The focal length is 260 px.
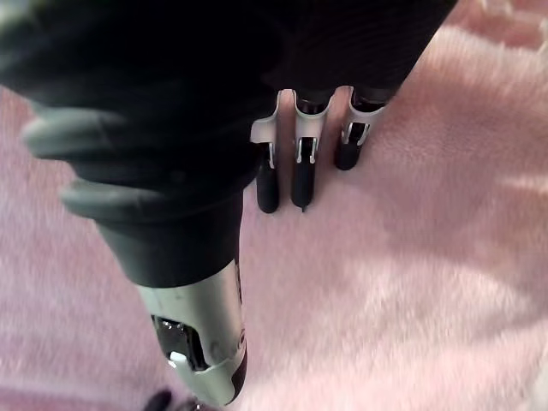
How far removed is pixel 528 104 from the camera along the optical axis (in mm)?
142

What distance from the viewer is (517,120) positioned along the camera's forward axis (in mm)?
145

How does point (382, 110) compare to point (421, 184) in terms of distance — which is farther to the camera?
point (421, 184)

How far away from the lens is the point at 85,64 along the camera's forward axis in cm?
3.6

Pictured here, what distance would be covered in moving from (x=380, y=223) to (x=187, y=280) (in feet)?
0.434

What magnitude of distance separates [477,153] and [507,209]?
0.123 ft

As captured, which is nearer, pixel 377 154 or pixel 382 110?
pixel 382 110

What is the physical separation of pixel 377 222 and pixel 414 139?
5.2 cm

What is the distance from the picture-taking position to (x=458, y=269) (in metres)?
0.158

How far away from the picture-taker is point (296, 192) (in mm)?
155

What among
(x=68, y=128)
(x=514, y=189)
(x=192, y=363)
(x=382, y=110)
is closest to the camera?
(x=68, y=128)

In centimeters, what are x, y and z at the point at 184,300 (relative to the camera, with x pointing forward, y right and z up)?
(6.1, -2.0, -2.1)

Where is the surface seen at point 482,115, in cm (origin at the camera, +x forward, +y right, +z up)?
(14.7, 12.2, 5.6)

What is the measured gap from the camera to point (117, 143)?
4.4cm

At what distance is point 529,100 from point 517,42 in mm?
32

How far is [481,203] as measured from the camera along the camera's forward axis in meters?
0.153

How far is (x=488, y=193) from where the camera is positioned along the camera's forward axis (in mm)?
151

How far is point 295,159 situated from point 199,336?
0.110 metres

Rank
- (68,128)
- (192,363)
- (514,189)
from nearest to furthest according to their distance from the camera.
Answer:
(68,128) < (192,363) < (514,189)

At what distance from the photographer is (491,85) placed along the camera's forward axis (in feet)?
0.468

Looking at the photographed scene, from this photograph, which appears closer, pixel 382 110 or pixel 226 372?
pixel 226 372

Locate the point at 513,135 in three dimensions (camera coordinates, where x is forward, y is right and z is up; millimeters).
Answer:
(146, 140, 45)
